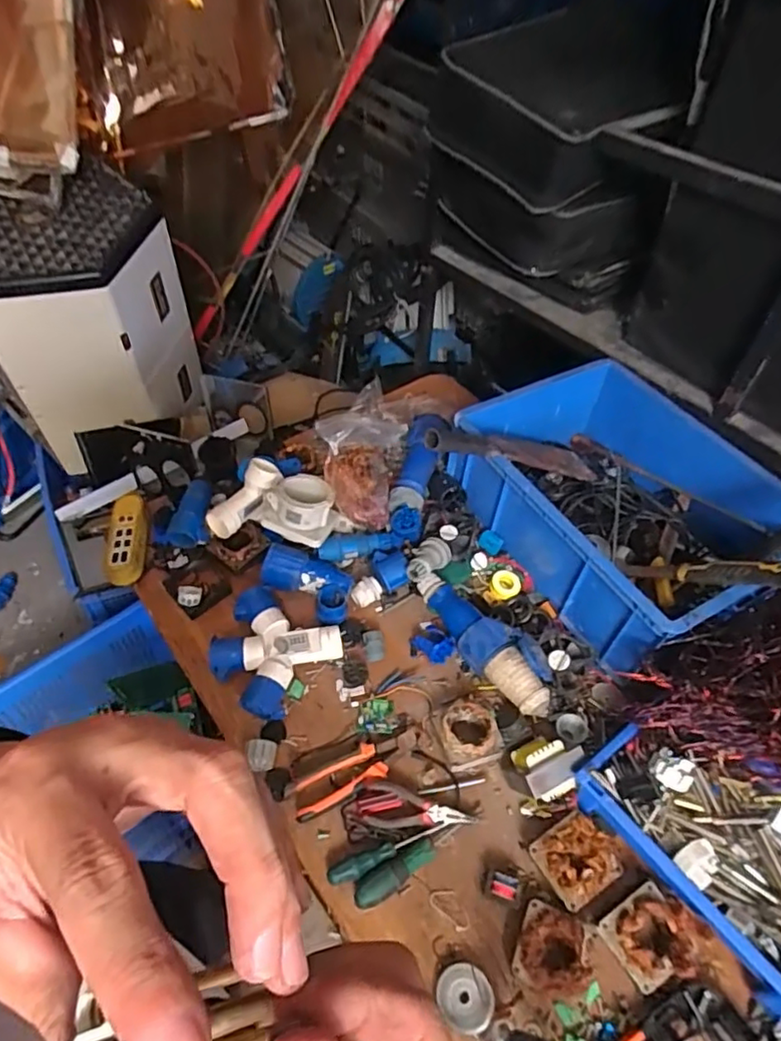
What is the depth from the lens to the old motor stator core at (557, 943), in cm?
67.2
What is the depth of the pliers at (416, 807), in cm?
77.1
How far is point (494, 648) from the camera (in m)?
0.844
